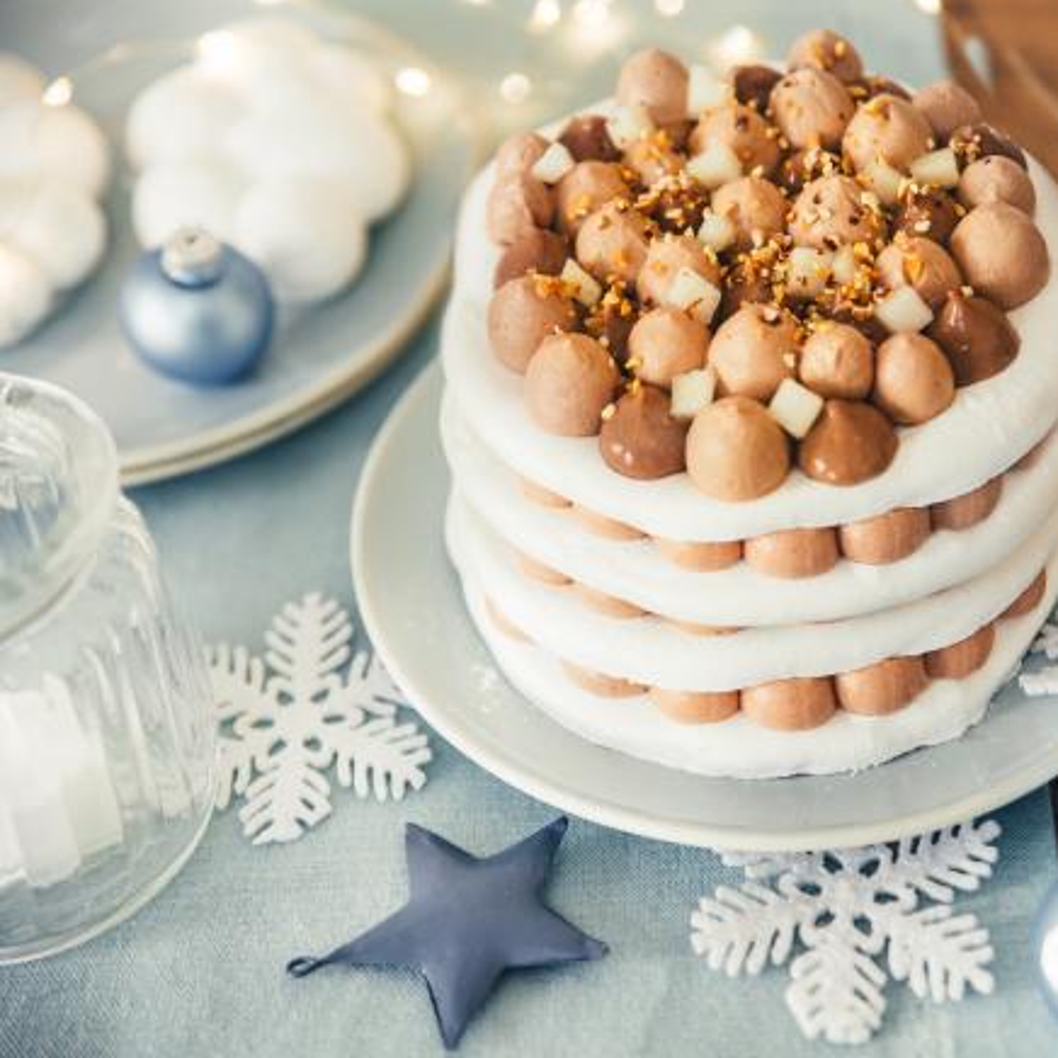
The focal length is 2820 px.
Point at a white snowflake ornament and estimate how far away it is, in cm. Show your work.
Position in the image: (855, 925)
Edge pixels: (692, 947), (971, 916)
Apparent span = √((971 - 692)² + (947 - 916)²) = 281 px
Physical span ≈ 8.5 cm
Distance = focal length × physical span / apparent span = 2820 × 8.5 / 281 = 85.3 cm
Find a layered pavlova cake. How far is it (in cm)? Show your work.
Position in the image: (770, 411)
Edge pixels: (726, 775), (814, 32)
Apparent span = √((814 - 726)² + (775 - 32)²) = 748 px
Physical span ≈ 22.6 cm
Distance = focal length × physical span / apparent span = 2820 × 22.6 / 748 = 85.2 cm
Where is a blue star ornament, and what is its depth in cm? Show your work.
Position in the image: (467, 923)
Edge pixels: (292, 974), (539, 899)
Apparent span = √((539 - 292)² + (974 - 899)²) = 258 px
Physical span ≈ 7.8 cm
Distance = focal length × physical span / apparent span = 2820 × 7.8 / 258 = 85.3 cm
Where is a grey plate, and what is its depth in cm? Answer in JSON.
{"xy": [797, 804], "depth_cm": 86.0}
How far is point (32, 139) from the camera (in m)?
1.060
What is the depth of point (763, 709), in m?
0.857
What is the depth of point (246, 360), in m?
1.008
